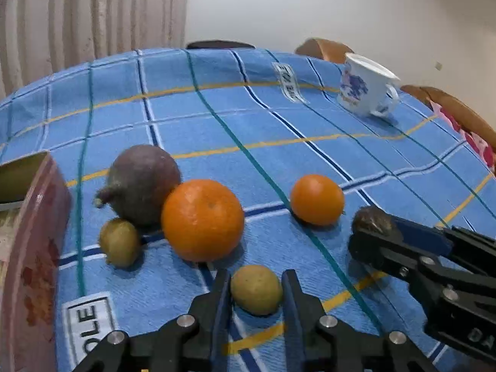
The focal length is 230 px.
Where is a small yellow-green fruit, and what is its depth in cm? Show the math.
Position in the image: (256, 292)
Edge pixels: (256, 264), (256, 316)
Apparent size = 316 − 264 = 52 px
Actual size ≈ 2.6 cm
Depth = focal length × actual size ÷ apparent size = 230 × 2.6 ÷ 52 = 11.5 cm
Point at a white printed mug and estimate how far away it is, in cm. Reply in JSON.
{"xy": [365, 88], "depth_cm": 31.4}
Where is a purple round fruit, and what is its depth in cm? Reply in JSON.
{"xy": [145, 183], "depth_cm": 11.8}
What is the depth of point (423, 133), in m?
0.32
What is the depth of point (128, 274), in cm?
12.0
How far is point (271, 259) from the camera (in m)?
0.14
